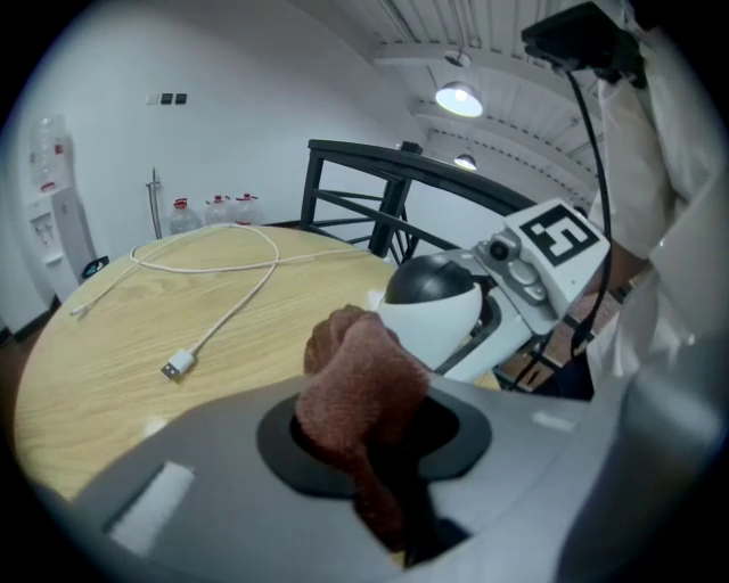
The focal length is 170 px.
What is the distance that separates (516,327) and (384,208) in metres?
1.465

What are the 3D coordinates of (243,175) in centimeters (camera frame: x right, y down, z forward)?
(-114.5, -103.2, 124.1)

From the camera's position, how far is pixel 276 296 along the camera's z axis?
188mm

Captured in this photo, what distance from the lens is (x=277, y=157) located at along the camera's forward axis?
1.409 meters

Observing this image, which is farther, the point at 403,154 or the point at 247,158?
the point at 247,158

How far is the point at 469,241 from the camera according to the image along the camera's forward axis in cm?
372.0

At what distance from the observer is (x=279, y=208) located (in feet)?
5.844

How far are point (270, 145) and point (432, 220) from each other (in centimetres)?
373.0

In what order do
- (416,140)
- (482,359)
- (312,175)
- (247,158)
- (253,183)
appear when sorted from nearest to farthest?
1. (482,359)
2. (312,175)
3. (247,158)
4. (253,183)
5. (416,140)

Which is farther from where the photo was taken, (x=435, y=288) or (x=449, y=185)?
(x=449, y=185)

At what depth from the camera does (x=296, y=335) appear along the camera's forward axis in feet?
0.512

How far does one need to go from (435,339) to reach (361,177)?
2.981 metres

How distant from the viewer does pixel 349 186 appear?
2375 mm

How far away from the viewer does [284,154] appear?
56.83 inches

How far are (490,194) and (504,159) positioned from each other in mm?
5190

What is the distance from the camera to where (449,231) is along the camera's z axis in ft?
12.682

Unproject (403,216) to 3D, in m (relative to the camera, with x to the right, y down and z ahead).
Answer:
(0.444, -0.819, 1.921)
